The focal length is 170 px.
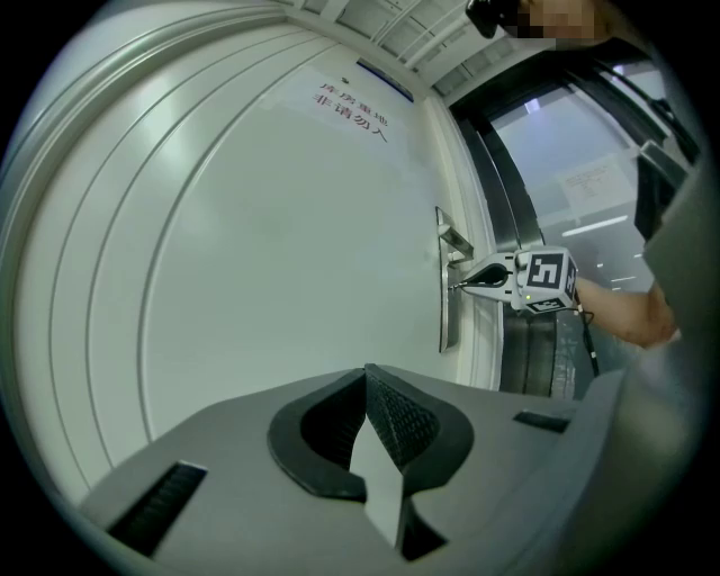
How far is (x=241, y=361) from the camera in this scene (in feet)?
0.453

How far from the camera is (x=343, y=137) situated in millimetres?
250

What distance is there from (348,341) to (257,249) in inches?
5.97

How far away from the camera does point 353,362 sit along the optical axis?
20.6 cm

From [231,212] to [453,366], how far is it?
47.2 centimetres

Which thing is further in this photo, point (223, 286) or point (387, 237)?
point (387, 237)

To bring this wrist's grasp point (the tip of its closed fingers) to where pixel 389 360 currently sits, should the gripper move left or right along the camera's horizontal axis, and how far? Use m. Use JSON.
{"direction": "right", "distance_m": 0.032}

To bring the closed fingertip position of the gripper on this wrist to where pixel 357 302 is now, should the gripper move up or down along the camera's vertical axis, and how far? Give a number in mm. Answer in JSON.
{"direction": "up", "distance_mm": 31}

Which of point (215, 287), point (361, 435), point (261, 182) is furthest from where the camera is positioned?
point (361, 435)

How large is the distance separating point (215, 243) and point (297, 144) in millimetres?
186

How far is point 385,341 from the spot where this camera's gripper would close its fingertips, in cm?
13.4

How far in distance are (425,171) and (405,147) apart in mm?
83

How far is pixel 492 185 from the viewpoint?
604 mm

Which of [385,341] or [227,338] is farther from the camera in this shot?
[385,341]

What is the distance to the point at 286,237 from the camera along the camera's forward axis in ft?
0.594

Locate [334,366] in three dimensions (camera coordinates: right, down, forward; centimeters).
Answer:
(-3.4, 9.9, 19.1)

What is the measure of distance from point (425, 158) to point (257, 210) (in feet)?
1.593

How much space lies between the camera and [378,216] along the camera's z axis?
26.5 cm

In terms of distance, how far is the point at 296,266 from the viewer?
184 mm

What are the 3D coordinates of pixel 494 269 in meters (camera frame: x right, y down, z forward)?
(0.251, -0.029, 0.275)

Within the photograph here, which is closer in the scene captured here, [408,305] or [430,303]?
[408,305]

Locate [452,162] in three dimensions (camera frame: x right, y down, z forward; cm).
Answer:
(30.4, -41.4, 45.9)

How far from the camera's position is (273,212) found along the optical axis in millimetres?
175

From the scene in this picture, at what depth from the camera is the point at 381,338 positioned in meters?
0.236

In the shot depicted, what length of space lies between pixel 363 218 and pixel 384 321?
0.515ft

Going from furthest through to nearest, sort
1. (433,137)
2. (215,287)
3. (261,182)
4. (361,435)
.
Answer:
(433,137) > (361,435) > (261,182) > (215,287)

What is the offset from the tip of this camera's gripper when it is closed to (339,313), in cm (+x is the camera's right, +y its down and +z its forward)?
(-3.7, -1.8, 9.5)
